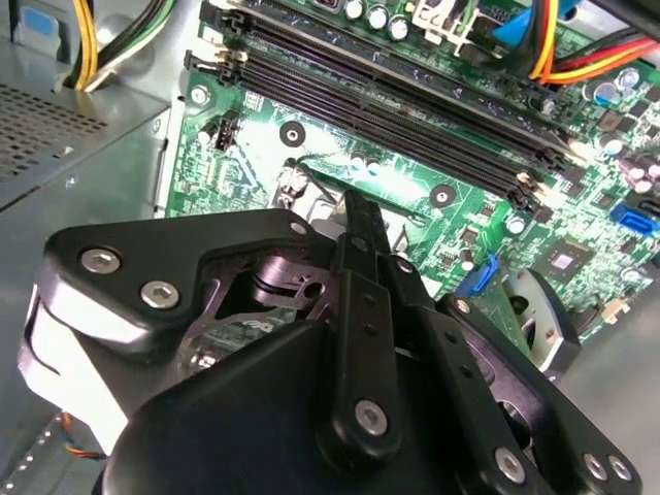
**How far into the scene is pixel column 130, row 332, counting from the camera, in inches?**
Pixel column 130, row 332 sits about 2.6 in away.

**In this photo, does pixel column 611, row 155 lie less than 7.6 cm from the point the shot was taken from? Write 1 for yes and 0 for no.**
0

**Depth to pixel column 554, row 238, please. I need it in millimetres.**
It's about 199 mm away.

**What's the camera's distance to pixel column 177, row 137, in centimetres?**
It's about 20.2 cm away.

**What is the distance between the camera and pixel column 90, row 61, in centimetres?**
It's 15.5 cm away.

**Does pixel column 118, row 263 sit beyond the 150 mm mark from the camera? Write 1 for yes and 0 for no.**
0

